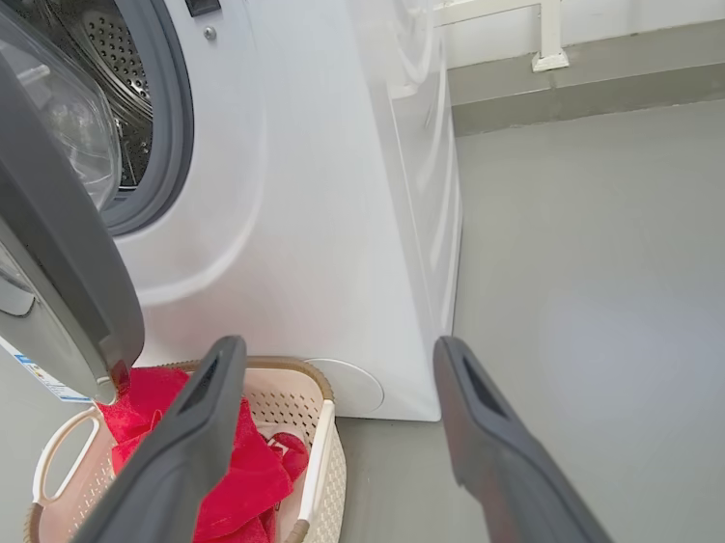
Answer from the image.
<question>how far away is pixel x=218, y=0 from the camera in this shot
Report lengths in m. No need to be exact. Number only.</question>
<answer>0.29</answer>
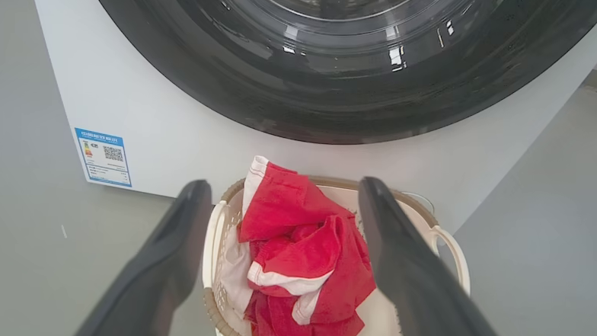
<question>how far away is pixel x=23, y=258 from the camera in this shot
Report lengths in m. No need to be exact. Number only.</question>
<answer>0.50</answer>
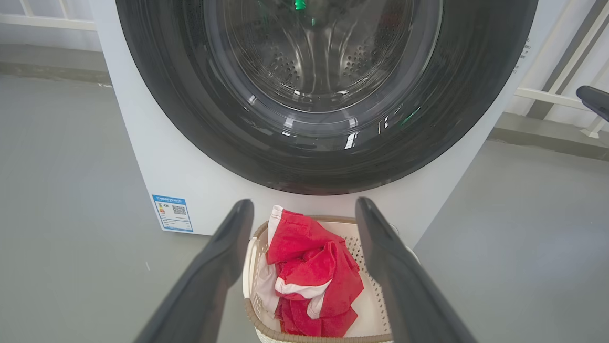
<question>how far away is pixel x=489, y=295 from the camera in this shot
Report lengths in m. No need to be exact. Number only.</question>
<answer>0.58</answer>
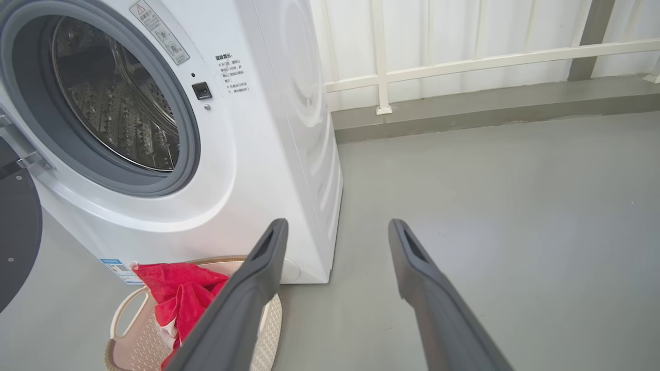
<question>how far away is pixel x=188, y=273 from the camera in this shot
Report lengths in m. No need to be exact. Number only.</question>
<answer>0.49</answer>
